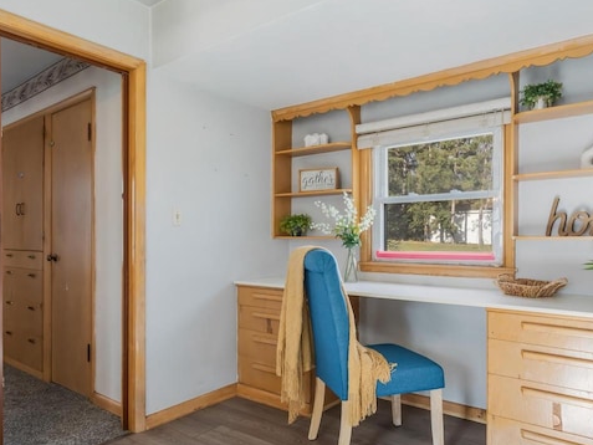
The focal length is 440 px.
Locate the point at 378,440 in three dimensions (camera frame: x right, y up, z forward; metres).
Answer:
(0.44, -1.16, 2.30)

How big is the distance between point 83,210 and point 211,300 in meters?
1.07

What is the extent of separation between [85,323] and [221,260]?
1.01m

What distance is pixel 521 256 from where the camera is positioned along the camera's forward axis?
2.40 meters

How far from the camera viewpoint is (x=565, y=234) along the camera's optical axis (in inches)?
86.4

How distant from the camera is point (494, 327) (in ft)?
6.42

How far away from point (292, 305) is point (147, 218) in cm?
103

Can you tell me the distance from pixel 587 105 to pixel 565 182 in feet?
1.34

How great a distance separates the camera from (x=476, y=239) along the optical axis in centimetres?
263

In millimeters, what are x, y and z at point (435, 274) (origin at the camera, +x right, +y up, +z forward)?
(873, -324, 2721)

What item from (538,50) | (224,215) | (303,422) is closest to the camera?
(538,50)

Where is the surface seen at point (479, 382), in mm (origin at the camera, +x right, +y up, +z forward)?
(1071, -936, 2510)

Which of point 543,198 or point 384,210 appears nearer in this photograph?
point 543,198

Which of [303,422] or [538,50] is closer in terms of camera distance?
[538,50]

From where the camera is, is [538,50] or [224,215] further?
[224,215]

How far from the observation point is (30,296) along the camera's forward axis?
3571 millimetres

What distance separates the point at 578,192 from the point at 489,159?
525 mm

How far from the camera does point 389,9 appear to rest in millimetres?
1860

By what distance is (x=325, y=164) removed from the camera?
3.33m

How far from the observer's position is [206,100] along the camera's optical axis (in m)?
2.96

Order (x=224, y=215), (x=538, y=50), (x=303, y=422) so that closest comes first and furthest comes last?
(x=538, y=50) → (x=303, y=422) → (x=224, y=215)

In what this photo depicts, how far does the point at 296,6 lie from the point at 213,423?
2247mm

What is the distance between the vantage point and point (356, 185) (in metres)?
3.04
